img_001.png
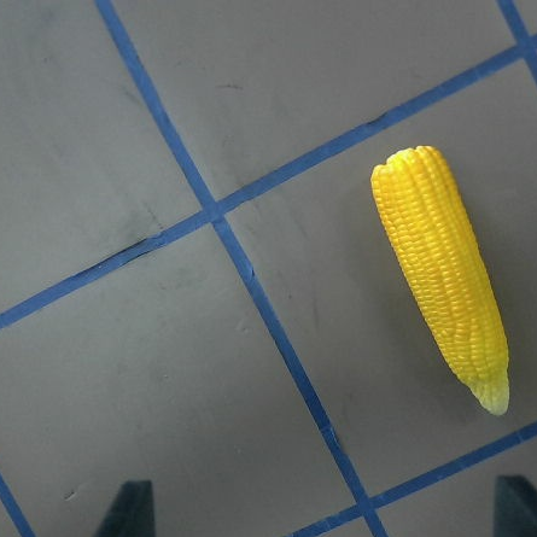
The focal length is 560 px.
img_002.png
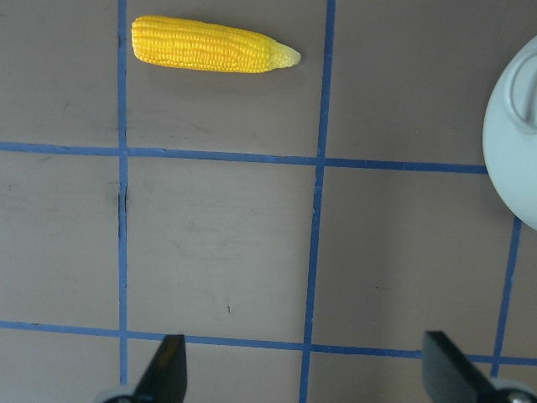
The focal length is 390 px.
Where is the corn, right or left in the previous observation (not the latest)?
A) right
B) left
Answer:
A)
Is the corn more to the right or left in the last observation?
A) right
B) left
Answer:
B)
